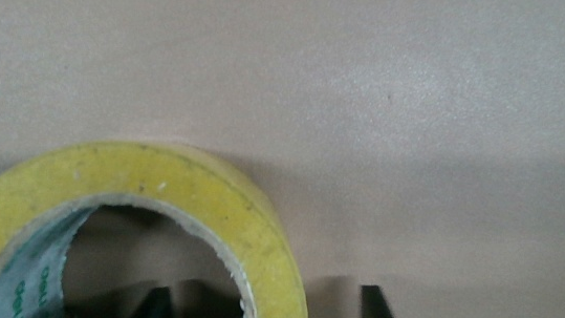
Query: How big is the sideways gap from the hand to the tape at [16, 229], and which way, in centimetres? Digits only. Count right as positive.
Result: -6.0
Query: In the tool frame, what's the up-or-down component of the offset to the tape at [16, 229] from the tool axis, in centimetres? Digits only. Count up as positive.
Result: +4.7
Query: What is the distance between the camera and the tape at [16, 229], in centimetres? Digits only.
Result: 10.2
